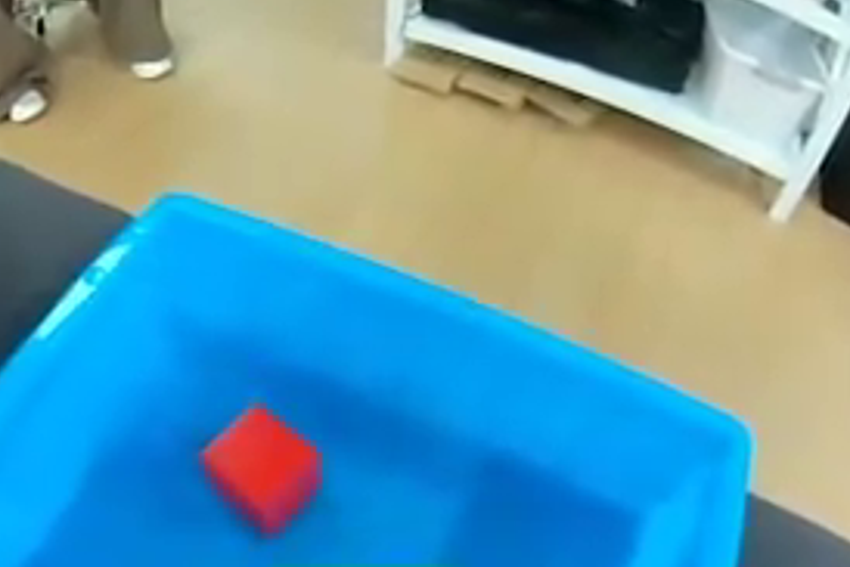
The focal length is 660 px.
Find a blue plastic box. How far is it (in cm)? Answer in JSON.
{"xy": [494, 450], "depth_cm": 25.3}
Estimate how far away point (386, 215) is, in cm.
135.8
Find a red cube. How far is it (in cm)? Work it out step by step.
Location: (259, 463)
Opposite edges: (228, 429), (302, 503)
Size in the image = sqrt((302 - 228)^2 + (503 - 429)^2) = 105 px
Real size ≈ 3.7 cm
Distance = focal length * real size / size in the image = 660 * 3.7 / 105 = 23.3 cm
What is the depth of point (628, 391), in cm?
19.6
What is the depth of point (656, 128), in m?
1.570
